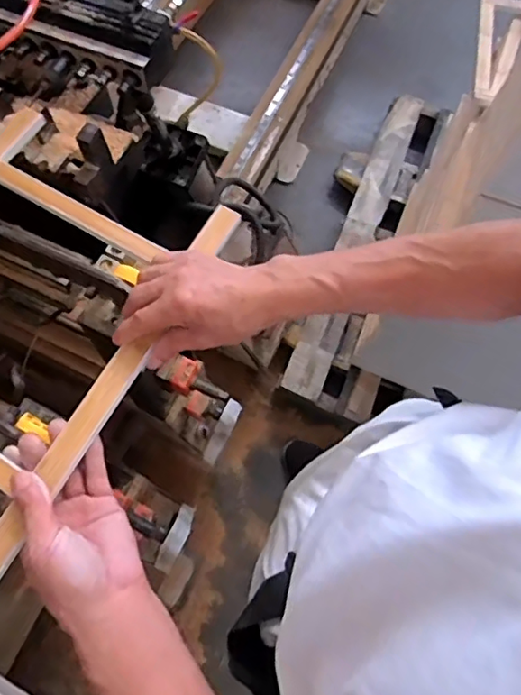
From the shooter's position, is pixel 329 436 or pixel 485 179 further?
pixel 329 436

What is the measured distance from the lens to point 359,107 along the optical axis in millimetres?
2175

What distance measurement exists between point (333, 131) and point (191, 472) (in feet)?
4.13

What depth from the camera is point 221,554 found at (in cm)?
148.7

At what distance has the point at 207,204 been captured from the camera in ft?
3.83

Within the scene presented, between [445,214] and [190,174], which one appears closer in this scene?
[445,214]

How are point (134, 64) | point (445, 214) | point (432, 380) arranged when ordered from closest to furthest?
1. point (134, 64)
2. point (445, 214)
3. point (432, 380)

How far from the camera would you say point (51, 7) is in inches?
25.50

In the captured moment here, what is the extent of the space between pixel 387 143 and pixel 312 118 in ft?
0.98

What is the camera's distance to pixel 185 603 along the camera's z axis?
4.615 ft

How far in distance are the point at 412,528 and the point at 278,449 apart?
125.3 cm

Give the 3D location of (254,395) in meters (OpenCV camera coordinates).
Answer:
(-0.020, 0.112, 1.635)

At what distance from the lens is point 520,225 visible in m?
0.43

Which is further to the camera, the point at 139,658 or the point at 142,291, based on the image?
the point at 142,291

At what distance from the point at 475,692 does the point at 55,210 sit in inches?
19.47

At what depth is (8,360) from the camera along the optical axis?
1.50 metres

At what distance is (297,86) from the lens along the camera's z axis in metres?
1.64

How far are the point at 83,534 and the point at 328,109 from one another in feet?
6.35

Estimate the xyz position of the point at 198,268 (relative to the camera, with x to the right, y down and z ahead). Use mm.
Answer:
(-54, -73, 466)

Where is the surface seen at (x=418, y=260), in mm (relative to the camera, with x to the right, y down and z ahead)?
(127, -76, 443)

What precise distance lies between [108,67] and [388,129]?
1398 millimetres

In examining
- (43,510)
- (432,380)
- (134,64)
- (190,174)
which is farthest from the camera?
(432,380)

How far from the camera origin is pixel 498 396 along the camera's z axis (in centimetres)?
144.1
